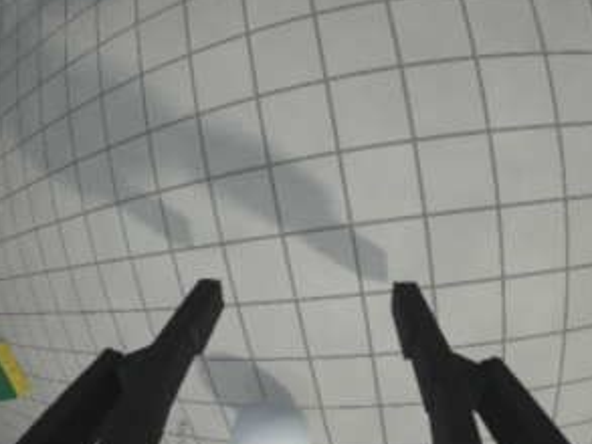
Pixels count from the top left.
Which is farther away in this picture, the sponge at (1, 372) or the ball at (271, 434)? The sponge is the more distant one.
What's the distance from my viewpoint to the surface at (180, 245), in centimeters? It's roughly 19.5cm from the lens.
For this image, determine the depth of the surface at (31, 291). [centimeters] Close to 25.4cm.
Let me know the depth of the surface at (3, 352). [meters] Maybe 0.282m.
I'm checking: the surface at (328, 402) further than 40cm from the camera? nope
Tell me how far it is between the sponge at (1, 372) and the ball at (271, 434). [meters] approx 0.315m
